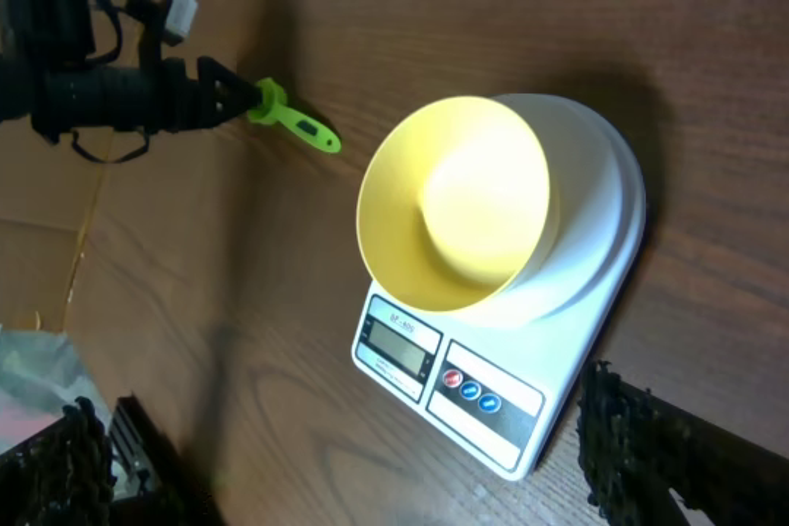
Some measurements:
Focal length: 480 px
Which one's nearer to the gripper jaws — the white scale at (x=484, y=377) or the bright green plastic scoop at (x=273, y=111)?

The white scale — that one's closer.

Is the gripper pointing at the pale yellow bowl at (x=455, y=209) tightly enough, meaning within 3 cm? Reply YES or NO.

NO

Report the depth value at the pale yellow bowl at (x=455, y=209). Answer in centimetres.

Approximately 29.8 cm.

